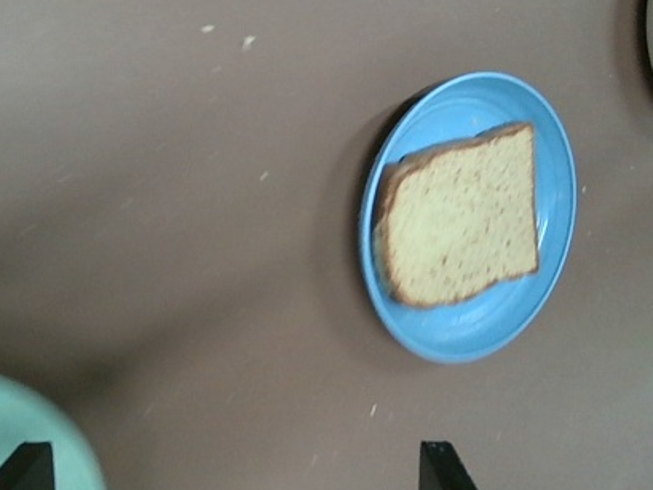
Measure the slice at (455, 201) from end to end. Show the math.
Physical size ≈ 11.1 cm
Edges: (453, 143), (459, 302)
Size in the image = √((459 − 453)² + (302 − 143)²) = 159 px
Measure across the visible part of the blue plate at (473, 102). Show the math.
Physical size ≈ 20.0 cm
Edges: (467, 75), (467, 361)
Size in the image = 361 − 75 = 286 px
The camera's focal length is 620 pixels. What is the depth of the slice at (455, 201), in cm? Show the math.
Distance from the camera = focal length × physical size ÷ size in the image = 620 × 11.1 ÷ 159 = 43.3 cm
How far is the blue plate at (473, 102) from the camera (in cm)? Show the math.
Distance from the camera = focal length × physical size ÷ size in the image = 620 × 20.0 ÷ 286 = 43.4 cm
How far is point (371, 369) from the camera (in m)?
0.43
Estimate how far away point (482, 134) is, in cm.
43.0
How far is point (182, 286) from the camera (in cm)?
35.5
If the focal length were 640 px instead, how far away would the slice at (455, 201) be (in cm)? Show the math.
Distance from the camera = focal length × physical size ÷ size in the image = 640 × 11.1 ÷ 159 = 44.7 cm
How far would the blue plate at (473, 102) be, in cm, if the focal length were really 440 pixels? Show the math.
Distance from the camera = focal length × physical size ÷ size in the image = 440 × 20.0 ÷ 286 = 30.8 cm
